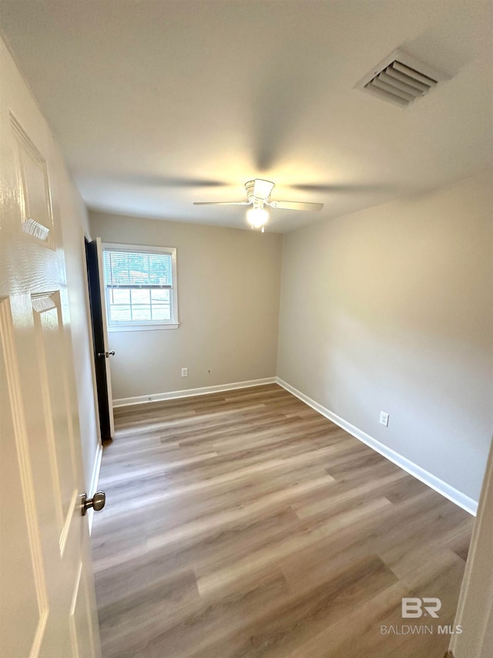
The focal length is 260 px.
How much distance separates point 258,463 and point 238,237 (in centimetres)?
284

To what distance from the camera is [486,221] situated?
1.78m

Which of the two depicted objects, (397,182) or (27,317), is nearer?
(27,317)

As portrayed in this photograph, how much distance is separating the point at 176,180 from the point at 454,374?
8.51 feet

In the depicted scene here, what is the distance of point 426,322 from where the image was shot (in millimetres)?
2168

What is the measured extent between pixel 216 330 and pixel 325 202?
85.1 inches

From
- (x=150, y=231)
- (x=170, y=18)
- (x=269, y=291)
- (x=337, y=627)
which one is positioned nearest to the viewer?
(x=170, y=18)

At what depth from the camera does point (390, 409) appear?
2514 mm

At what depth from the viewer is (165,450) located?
255 centimetres

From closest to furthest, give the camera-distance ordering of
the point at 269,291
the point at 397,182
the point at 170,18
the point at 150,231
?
the point at 170,18, the point at 397,182, the point at 150,231, the point at 269,291

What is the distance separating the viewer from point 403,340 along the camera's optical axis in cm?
237

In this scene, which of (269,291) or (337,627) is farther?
(269,291)

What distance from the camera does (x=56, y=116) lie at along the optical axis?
4.09 ft

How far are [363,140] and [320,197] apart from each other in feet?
3.18

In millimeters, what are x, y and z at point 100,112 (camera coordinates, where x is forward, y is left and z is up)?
(1222, 680, 1009)

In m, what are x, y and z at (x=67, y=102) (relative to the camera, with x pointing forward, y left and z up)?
(1.16, 0.79, 1.00)

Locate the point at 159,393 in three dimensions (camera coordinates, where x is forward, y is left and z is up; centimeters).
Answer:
(360, 119, -89)

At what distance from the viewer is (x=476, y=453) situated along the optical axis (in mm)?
1919

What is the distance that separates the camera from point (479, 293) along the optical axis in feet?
6.02

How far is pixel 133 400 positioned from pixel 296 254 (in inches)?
118

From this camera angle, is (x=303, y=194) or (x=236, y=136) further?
(x=303, y=194)

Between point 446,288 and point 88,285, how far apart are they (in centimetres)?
303

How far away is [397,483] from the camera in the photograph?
86.9 inches
